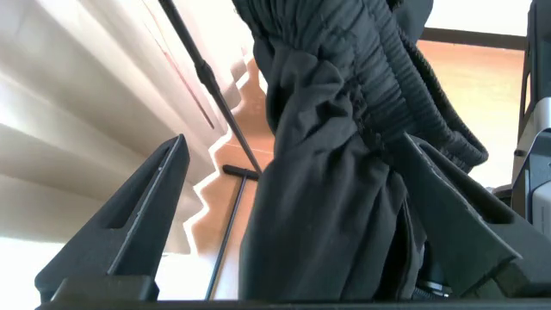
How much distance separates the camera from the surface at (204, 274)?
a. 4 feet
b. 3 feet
a. 4 feet
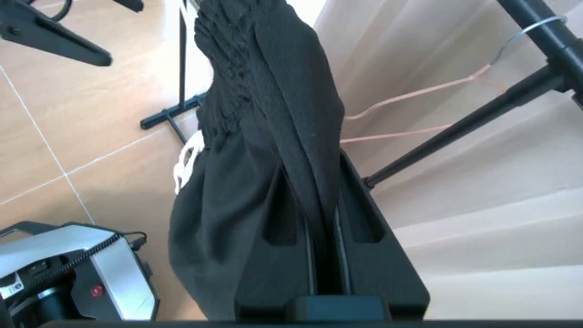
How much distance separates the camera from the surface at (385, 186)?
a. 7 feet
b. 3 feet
b. 3 feet
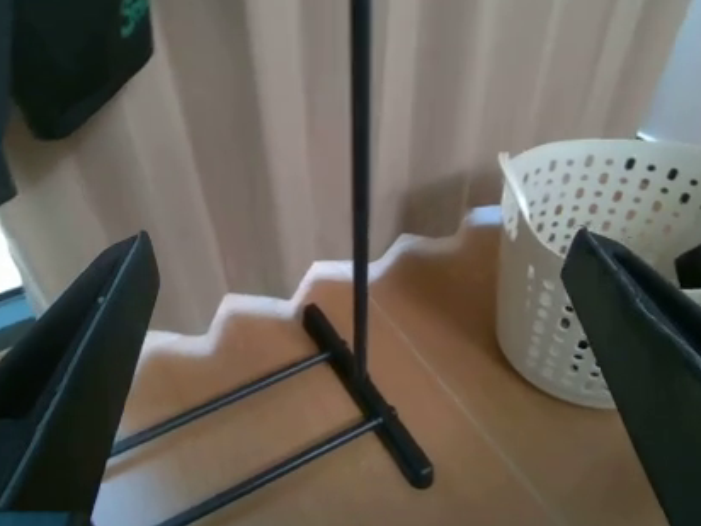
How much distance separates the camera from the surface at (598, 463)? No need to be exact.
3 feet
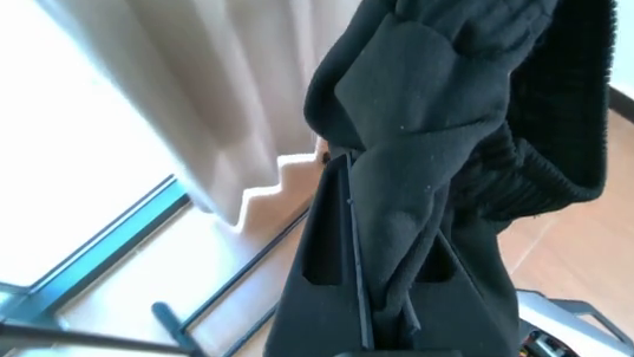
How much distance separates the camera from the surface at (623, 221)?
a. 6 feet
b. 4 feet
b. 4 feet
